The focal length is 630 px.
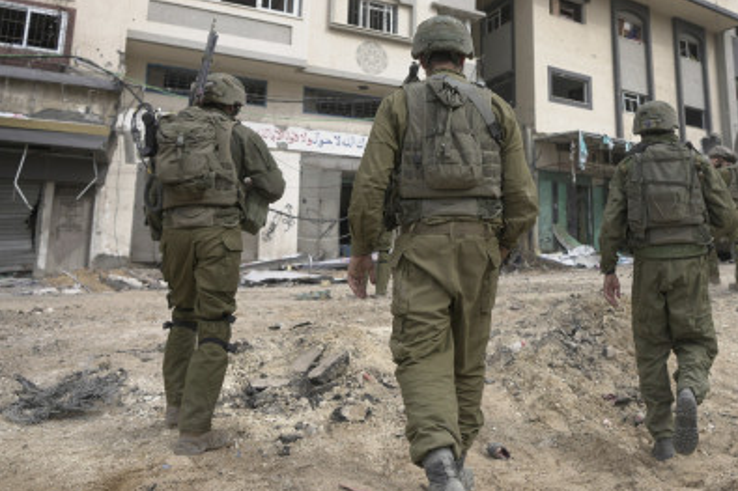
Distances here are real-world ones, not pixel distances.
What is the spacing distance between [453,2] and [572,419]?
1495 cm

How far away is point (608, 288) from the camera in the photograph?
3.81 metres

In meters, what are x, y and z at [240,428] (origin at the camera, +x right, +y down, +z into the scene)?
(-0.64, 0.96, 3.78)

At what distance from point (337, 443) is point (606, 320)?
9.73ft

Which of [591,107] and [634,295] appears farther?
[591,107]

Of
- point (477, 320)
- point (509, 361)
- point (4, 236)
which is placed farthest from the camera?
point (4, 236)

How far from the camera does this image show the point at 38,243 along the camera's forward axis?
13.3 meters

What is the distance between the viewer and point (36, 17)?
43.0ft

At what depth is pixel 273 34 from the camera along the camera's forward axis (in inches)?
577

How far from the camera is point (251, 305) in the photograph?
28.4ft

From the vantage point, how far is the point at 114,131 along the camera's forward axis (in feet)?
44.1

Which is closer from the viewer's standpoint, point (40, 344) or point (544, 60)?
point (40, 344)

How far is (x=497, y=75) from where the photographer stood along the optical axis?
19520mm

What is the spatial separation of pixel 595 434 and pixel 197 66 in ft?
44.0

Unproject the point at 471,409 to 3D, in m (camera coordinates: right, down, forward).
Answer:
(0.47, 0.70, 2.80)

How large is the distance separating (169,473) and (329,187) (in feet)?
41.4

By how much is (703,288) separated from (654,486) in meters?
1.18

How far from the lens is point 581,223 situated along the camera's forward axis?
1915cm

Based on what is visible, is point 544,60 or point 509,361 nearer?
point 509,361

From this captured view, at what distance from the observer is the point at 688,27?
70.1 feet

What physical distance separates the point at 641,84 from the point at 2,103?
17.7m

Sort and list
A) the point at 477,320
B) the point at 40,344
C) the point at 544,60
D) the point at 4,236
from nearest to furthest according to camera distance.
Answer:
the point at 477,320 < the point at 40,344 < the point at 4,236 < the point at 544,60

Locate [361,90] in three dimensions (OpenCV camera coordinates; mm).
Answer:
(-116, -4004, 16031)
